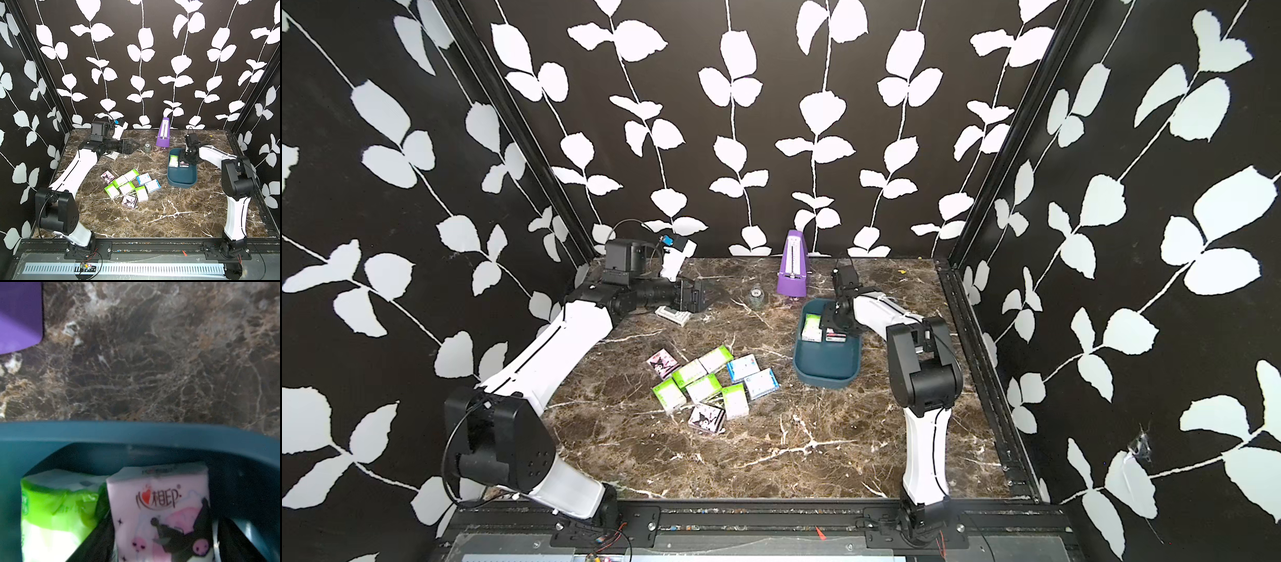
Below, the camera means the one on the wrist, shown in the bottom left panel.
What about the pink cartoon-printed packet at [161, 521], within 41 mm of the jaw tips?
Yes.
